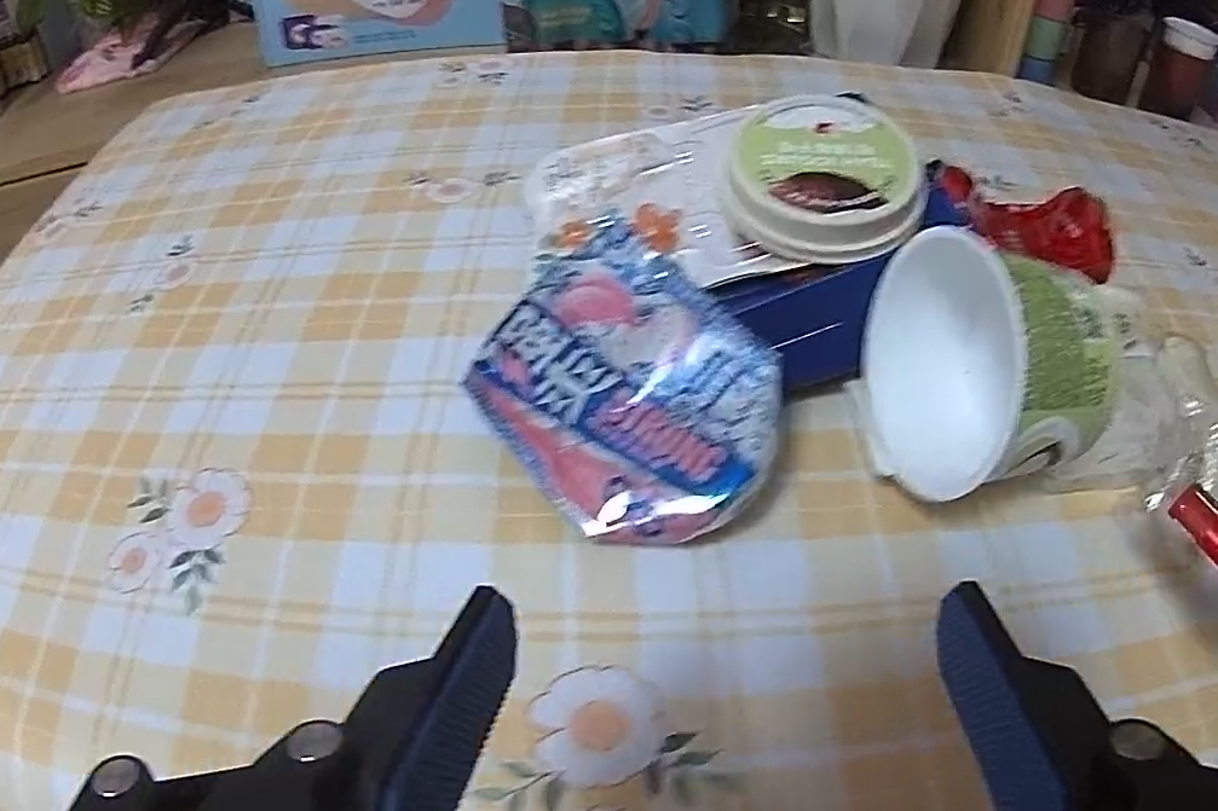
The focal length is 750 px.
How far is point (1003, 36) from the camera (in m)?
0.570
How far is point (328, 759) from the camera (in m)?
0.070
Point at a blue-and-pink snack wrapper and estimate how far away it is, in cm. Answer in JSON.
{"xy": [629, 394], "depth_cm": 25.7}
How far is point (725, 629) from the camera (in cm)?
22.7
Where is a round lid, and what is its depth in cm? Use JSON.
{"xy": [824, 175], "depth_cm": 28.7}
